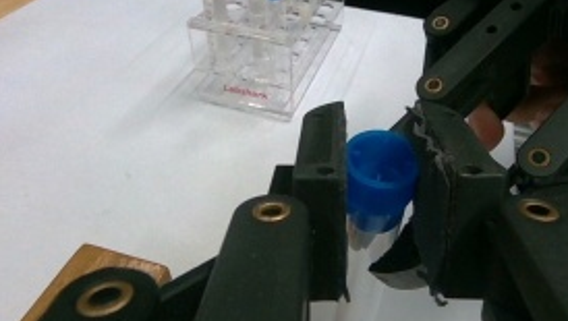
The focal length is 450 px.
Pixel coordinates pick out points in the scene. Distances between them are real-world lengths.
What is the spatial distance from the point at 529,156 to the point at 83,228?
0.863ft

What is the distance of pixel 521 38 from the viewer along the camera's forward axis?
12.4 cm

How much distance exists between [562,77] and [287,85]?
221 mm

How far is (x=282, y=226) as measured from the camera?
6.8cm

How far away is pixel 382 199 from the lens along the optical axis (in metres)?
0.091

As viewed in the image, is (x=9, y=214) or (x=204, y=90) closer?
(x=9, y=214)

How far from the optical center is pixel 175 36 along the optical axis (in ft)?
1.473

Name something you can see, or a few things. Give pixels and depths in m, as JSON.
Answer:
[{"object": "blue cap", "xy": [378, 179], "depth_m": 0.094}]

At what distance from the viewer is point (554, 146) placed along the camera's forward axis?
9.9cm

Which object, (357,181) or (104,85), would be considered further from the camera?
(104,85)

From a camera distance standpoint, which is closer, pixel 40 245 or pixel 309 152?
pixel 309 152

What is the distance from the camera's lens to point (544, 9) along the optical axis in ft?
0.399

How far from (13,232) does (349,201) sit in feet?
0.862

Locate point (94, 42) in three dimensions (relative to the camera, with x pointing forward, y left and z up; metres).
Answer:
(0.443, 0.179, 0.113)

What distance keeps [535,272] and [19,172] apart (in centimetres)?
33.9

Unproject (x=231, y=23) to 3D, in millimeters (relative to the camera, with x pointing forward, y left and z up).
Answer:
(324, 37, 99)

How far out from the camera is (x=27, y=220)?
11.65 inches

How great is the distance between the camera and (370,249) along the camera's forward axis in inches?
4.28
